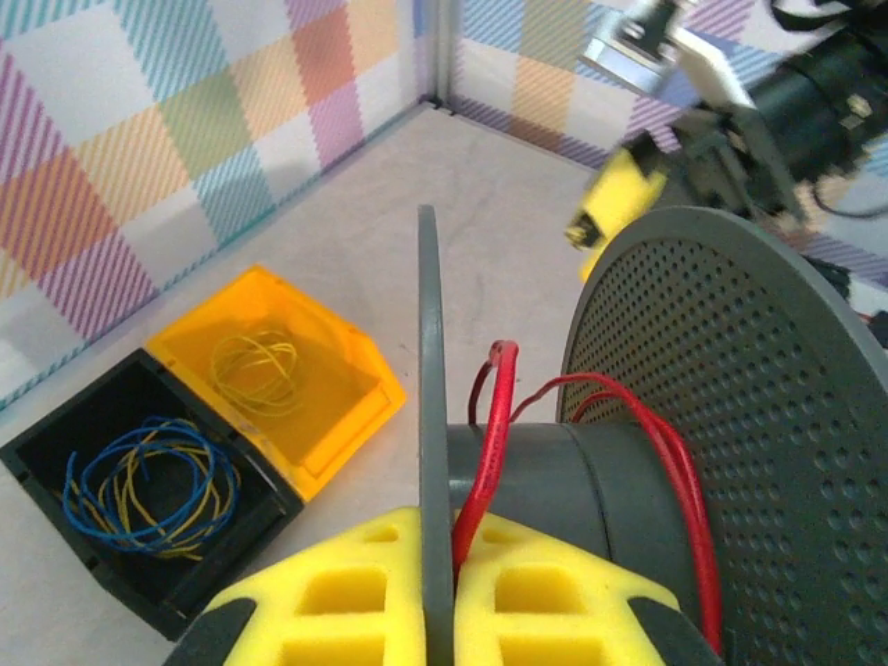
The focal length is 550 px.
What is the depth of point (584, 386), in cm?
19.1
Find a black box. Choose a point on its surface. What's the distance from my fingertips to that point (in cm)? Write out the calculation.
Where the fingertips would meet: pixel (440, 541), depth: about 9.3 cm
Black box: pixel (168, 593), depth: about 36.0 cm
Ahead = object depth - fingertip depth = 36.0 - 9.3 = 26.7 cm
Right of the fingertips: about -17.9 cm
Down from the fingertips: about 13.7 cm
Total distance = sqrt(ahead^2 + right^2 + down^2) = sqrt(26.7^2 + (-17.9)^2 + 13.7^2) = 34.9 cm
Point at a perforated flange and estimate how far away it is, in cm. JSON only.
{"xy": [701, 311], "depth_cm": 12.4}
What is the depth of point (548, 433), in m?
0.145
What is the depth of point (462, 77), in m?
0.824
